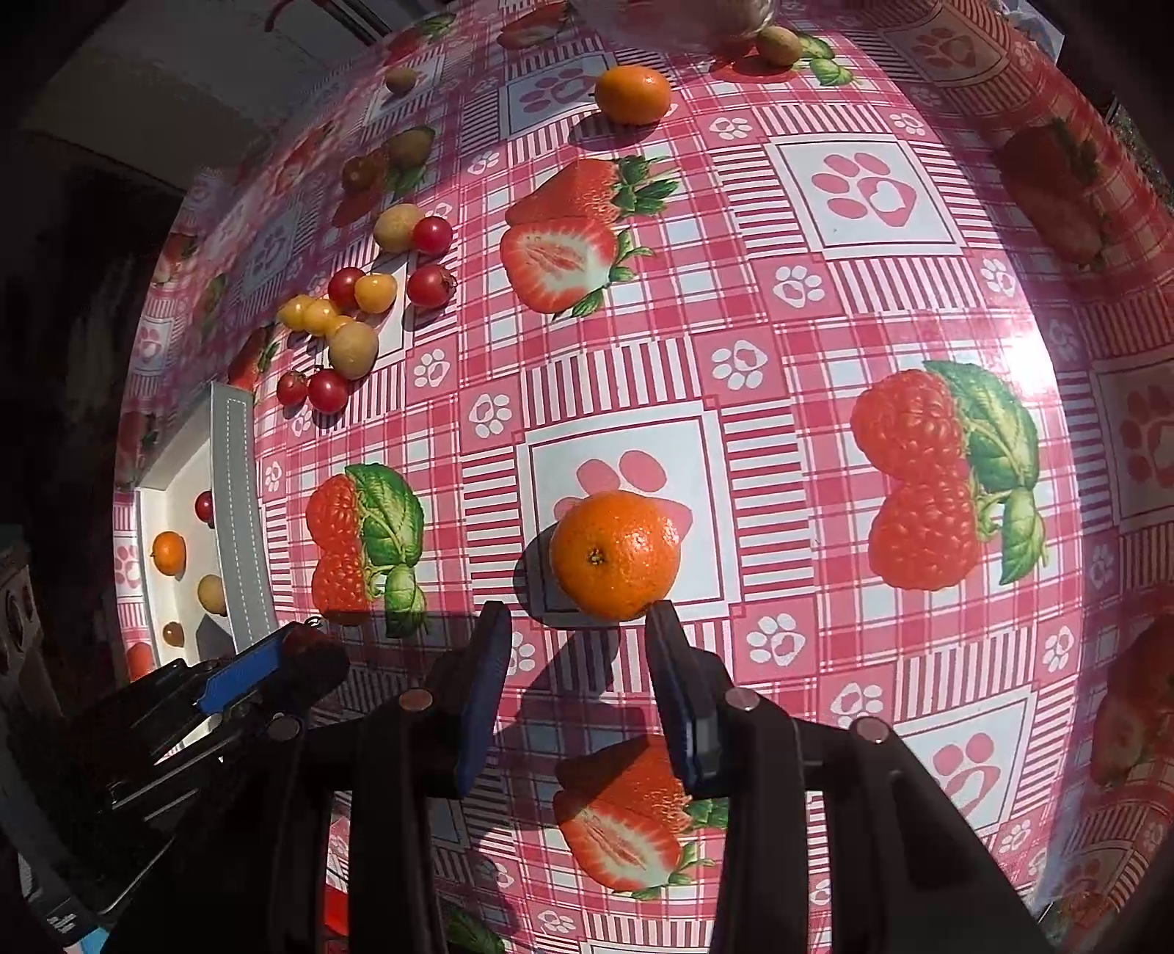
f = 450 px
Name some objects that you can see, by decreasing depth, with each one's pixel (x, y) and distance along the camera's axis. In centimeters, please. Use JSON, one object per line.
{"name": "yellow cherry tomato", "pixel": [291, 313], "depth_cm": 21.1}
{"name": "red cherry tomato", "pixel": [291, 389], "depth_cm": 21.0}
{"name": "yellow cherry tomato", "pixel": [319, 315], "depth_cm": 20.1}
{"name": "red cherry tomato", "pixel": [340, 286], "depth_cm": 19.5}
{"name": "red cherry tomato", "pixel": [328, 393], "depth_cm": 19.4}
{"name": "brown kiwi fruit", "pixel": [410, 148], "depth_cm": 19.3}
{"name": "yellow cherry tomato", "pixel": [374, 293], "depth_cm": 18.8}
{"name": "brown kiwi fruit", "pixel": [392, 230], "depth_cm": 18.1}
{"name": "red cherry tomato", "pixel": [432, 235], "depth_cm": 18.0}
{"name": "red cherry tomato", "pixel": [431, 286], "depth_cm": 17.5}
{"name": "red cherry tomato", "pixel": [300, 637], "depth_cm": 15.5}

